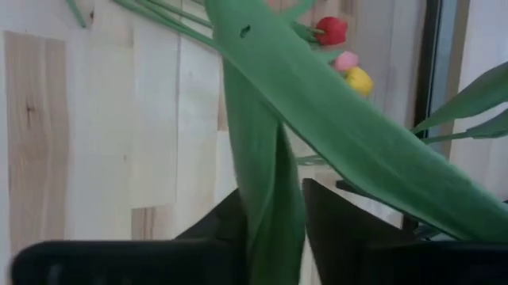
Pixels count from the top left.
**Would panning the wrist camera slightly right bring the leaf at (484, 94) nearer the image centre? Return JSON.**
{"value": "yes"}

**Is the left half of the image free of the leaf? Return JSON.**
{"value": "yes"}

